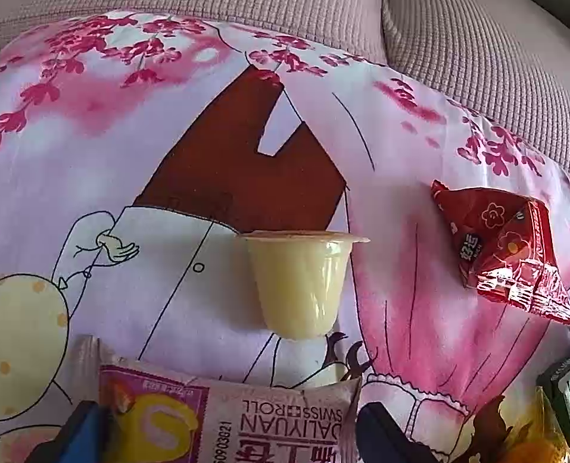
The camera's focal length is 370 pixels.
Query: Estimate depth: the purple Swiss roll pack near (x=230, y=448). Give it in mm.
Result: 89 millimetres
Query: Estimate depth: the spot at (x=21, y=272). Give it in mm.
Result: 125 millimetres
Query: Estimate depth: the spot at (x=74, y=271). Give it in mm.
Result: 130 millimetres
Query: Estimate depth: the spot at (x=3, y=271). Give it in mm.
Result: 124 millimetres
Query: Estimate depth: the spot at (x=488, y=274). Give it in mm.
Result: 128 millimetres
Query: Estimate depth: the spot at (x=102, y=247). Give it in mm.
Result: 136 millimetres
